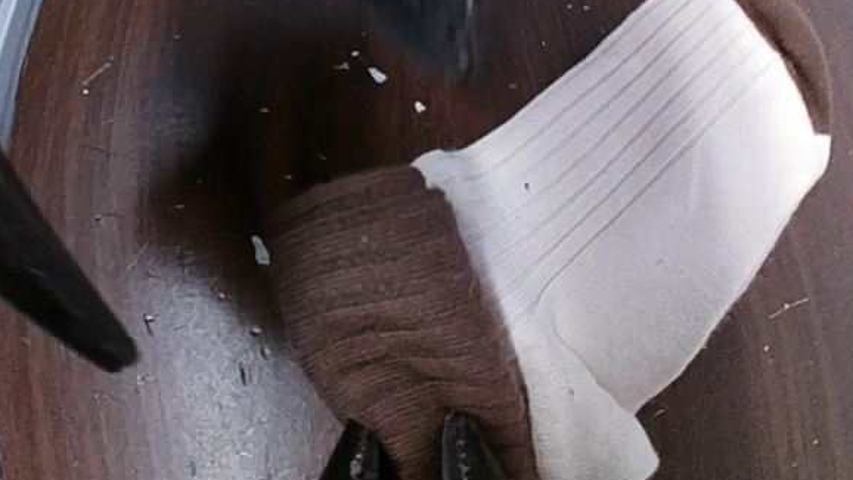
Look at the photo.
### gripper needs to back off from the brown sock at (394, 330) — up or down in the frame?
down

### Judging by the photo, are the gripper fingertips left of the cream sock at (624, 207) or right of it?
left

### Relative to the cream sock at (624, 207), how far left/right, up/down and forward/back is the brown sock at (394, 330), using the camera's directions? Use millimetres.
left 60; down 18; back 37

